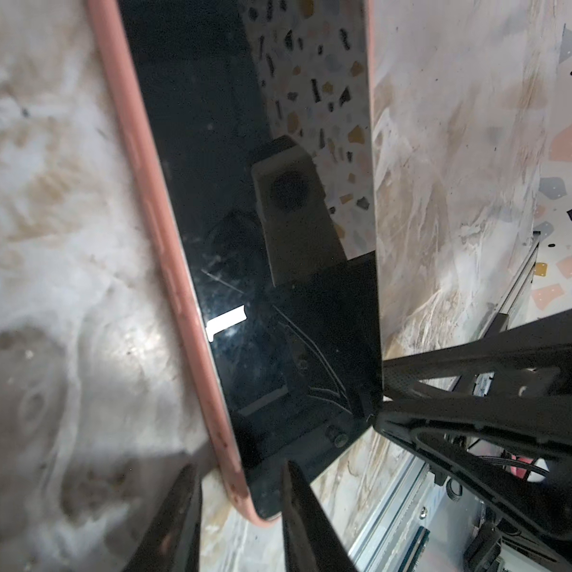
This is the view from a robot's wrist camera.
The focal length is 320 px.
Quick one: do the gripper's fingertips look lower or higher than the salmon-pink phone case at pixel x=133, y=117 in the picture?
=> lower
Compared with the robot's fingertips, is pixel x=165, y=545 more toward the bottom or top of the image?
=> bottom
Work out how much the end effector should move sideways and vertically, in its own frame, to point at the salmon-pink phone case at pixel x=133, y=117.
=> 21 mm to the left, then 89 mm up
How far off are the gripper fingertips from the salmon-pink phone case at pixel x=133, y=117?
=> 93 mm
